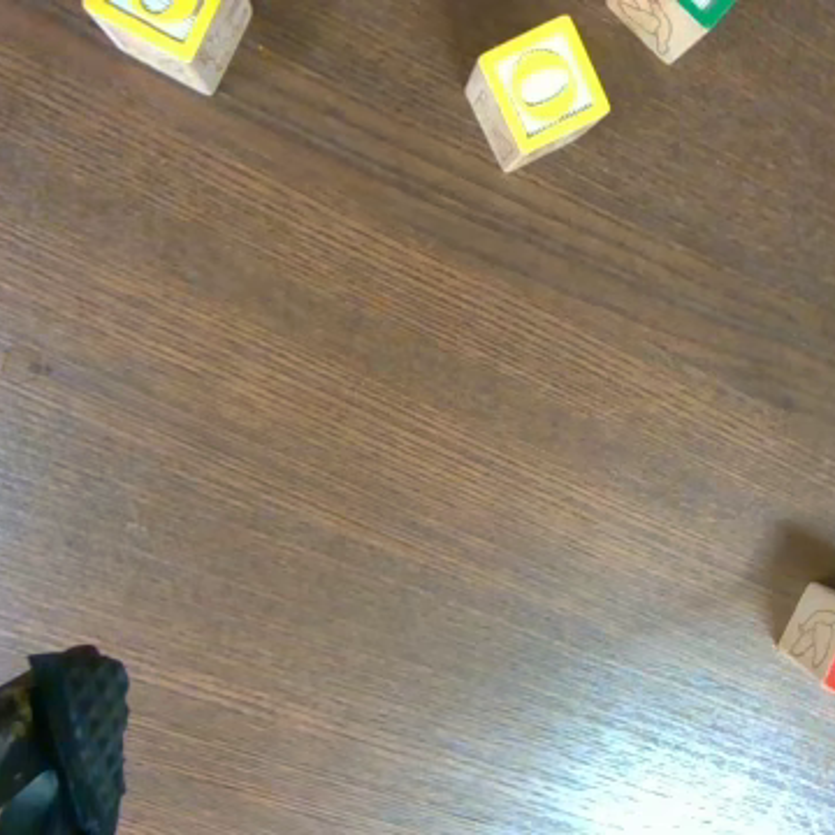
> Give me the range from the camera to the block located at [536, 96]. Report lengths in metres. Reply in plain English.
Looking through the camera, the block located at [536, 96] is about 0.22 m away.
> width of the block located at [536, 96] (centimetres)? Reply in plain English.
Edge to edge, the block located at [536, 96] spans 4 cm.
